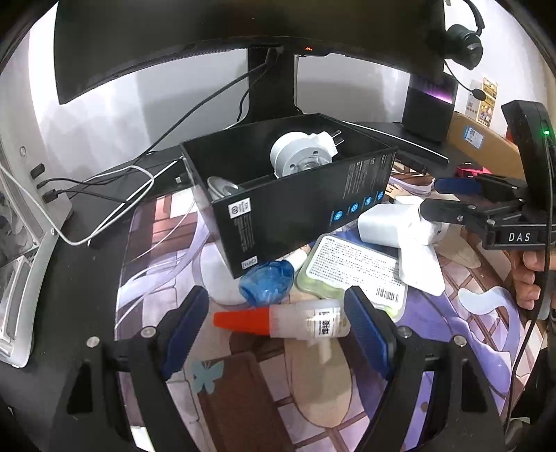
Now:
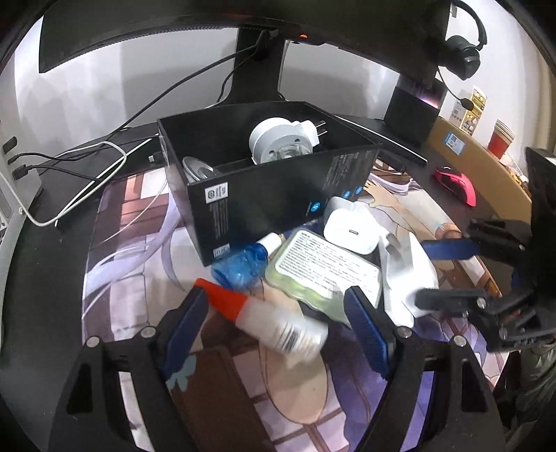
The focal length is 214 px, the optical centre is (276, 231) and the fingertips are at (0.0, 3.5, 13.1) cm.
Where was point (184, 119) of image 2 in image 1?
[205, 141]
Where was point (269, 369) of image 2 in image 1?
[293, 374]
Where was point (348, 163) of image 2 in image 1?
[365, 169]
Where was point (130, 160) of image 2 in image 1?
[158, 182]
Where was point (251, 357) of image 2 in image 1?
[277, 362]
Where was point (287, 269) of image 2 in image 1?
[317, 274]
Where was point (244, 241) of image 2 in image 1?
[271, 253]
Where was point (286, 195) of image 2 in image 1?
[308, 206]
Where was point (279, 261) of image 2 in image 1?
[309, 268]
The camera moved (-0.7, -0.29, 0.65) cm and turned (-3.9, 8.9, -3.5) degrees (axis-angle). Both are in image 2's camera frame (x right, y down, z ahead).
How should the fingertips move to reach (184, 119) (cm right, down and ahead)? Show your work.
Match in image 1: (205, 141)
Lens distortion: too large to triangulate
Estimated depth ≈ 16.4 cm
Right of the camera ≈ -8.5 cm
Down from the camera ≈ -10.3 cm
From the fingertips = (right, down, depth) − fingertips = (-8.5, -10.3, 16.4) − (0.0, 3.5, 13.1) = (-8.5, -13.8, 3.3) cm
Between the fingers? no
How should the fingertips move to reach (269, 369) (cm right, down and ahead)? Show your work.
Match in image 1: (293, 374)
Lens distortion: too large to triangulate
Estimated depth ≈ 10.8 cm
Right of the camera ≈ -0.4 cm
Down from the camera ≈ 8.3 cm
From the fingertips = (right, down, depth) − fingertips = (-0.4, 8.3, 10.8) − (0.0, 3.5, 13.1) = (-0.4, 4.8, -2.3) cm
Between the fingers? no
